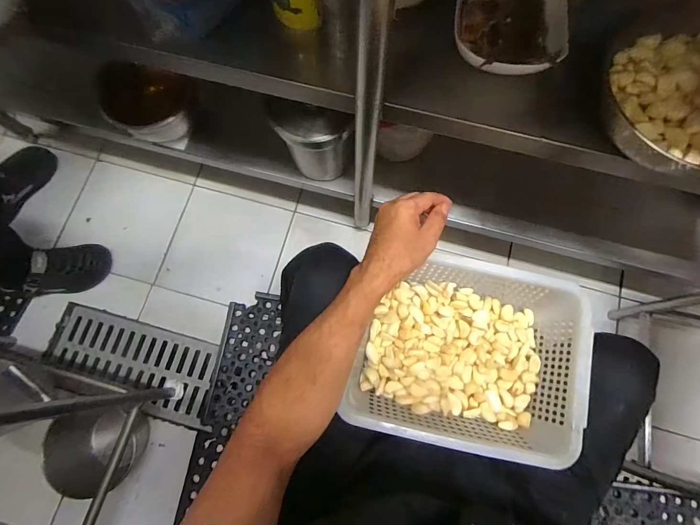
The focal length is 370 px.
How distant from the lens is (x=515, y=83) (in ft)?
1.912

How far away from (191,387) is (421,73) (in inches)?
33.64

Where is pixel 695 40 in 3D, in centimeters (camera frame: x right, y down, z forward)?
(43.4, -27.8, 46.3)

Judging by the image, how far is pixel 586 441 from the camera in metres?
0.452

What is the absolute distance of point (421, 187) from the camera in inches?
39.09

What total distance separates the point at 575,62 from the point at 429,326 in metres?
0.451

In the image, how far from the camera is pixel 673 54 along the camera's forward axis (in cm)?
46.9

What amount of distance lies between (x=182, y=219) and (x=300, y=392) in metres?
0.796

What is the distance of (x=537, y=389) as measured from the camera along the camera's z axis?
20.65 inches

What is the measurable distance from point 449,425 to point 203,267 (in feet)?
2.520

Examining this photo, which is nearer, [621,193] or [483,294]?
[483,294]

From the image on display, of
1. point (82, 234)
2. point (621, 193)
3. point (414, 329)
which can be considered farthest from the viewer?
point (82, 234)

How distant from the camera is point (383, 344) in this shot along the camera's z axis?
0.552m

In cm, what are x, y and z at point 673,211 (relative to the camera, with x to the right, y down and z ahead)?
(72.4, -11.4, 82.5)

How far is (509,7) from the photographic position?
508mm

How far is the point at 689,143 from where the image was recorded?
1.421 ft

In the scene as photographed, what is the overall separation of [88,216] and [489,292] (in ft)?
3.602

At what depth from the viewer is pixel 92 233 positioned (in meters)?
1.082

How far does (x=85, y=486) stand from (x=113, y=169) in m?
0.839

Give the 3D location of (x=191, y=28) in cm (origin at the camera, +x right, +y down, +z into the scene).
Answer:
(-21.8, -32.1, 50.7)

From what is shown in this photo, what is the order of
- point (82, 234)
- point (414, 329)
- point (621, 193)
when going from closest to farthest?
point (414, 329) → point (621, 193) → point (82, 234)

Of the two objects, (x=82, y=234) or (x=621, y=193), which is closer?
(x=621, y=193)
